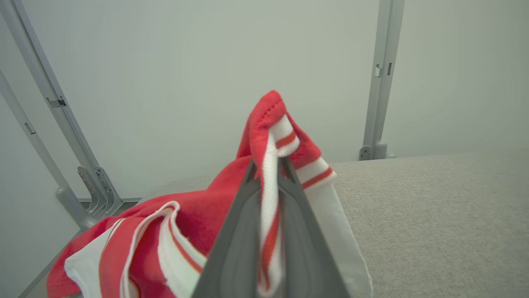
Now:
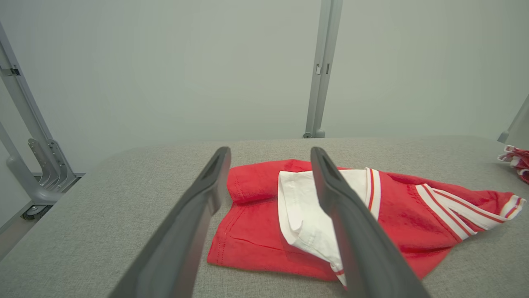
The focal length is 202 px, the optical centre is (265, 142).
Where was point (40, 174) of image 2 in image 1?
[89, 199]
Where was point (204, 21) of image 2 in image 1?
[243, 31]
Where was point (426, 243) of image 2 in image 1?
out of view
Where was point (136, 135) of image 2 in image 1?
[177, 158]
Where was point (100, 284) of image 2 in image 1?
out of view
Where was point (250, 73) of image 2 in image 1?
[296, 83]
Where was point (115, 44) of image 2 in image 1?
[152, 67]
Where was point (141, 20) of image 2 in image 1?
[177, 39]
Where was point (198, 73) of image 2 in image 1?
[239, 89]
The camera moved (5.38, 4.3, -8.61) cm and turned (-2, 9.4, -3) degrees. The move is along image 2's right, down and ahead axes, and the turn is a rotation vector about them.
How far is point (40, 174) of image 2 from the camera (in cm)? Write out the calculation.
Same point in image 1: (89, 199)
Lens distortion: too large to triangulate
Depth ≈ 77.1 cm
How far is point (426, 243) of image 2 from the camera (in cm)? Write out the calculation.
Same point in image 1: out of view, so can't triangulate
Depth ≈ 22.5 cm
